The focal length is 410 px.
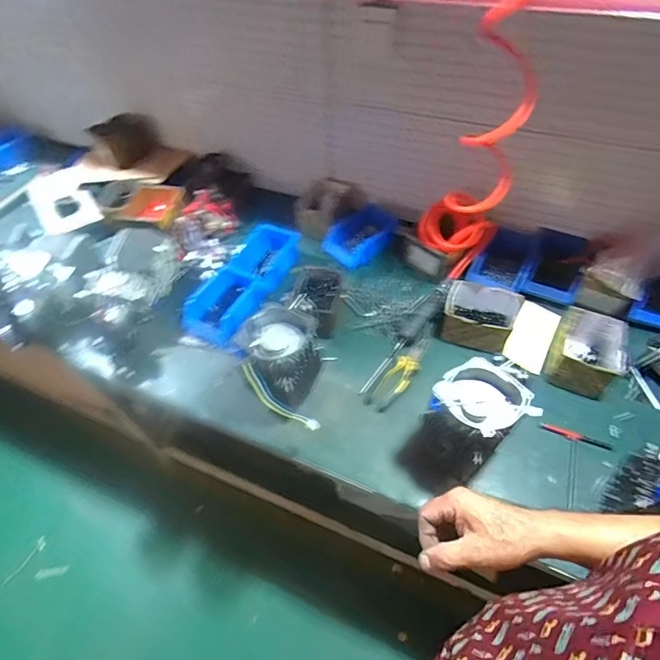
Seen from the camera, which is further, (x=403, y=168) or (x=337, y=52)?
(x=403, y=168)

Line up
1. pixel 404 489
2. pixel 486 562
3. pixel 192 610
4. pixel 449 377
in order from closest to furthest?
pixel 486 562, pixel 449 377, pixel 404 489, pixel 192 610

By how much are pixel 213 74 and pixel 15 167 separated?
86.4 cm

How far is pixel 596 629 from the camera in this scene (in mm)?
233

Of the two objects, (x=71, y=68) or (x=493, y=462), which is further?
(x=71, y=68)

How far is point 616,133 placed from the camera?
0.850 m

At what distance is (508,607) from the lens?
13.71 inches

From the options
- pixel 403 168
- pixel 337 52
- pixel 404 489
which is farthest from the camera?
pixel 403 168

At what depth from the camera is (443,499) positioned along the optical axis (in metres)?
0.456

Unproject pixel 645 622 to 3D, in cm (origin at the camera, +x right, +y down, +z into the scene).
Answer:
(16.0, 14.9, 20.8)

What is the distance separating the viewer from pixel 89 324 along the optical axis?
101.7cm

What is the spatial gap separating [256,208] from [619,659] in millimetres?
1317

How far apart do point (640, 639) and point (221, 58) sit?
122.5 centimetres

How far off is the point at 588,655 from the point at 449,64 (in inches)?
37.06

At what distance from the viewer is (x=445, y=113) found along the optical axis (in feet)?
3.107

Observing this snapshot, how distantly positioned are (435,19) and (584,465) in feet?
2.826

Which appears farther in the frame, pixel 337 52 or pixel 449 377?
pixel 337 52

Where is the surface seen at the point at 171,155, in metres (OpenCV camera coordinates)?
(-0.492, -0.540, 1.266)

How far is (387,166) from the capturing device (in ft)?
3.642

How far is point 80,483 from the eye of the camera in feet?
5.030

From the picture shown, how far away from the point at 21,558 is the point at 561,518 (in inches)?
67.67

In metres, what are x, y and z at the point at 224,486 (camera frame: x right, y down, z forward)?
(-0.368, 0.544, 1.422)

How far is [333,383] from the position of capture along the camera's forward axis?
35.05 inches
